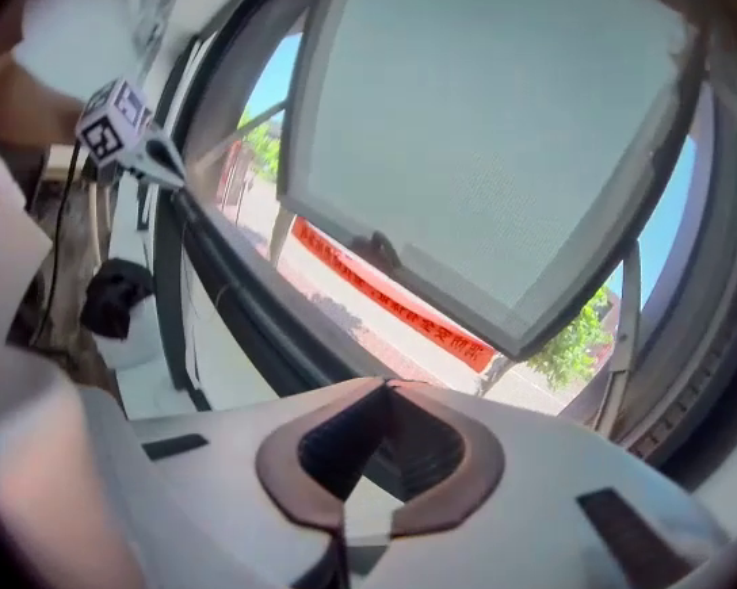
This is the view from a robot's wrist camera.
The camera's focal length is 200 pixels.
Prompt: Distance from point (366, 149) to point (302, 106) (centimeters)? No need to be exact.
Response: about 27 centimeters

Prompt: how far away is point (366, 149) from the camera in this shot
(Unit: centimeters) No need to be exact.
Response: about 39 centimeters

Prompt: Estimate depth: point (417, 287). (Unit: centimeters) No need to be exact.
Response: about 43 centimeters

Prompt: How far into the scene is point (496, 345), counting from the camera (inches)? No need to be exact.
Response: about 14 inches

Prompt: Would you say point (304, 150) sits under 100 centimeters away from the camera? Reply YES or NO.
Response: YES

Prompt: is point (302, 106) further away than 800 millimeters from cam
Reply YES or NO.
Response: NO

